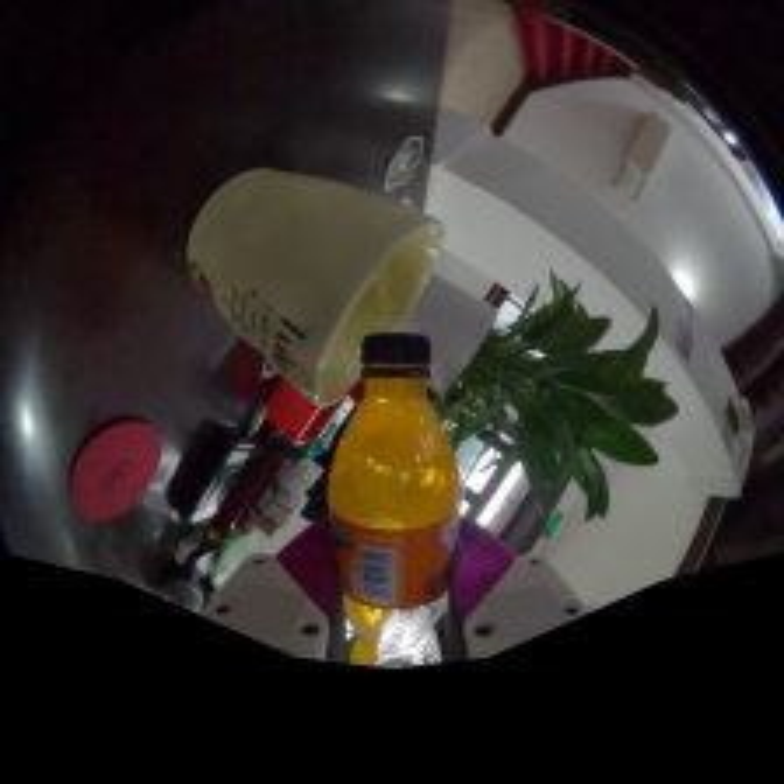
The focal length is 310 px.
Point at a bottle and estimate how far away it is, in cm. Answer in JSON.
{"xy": [397, 488], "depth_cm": 10.1}
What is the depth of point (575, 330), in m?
0.322
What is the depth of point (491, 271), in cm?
126.5
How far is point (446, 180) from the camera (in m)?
0.927
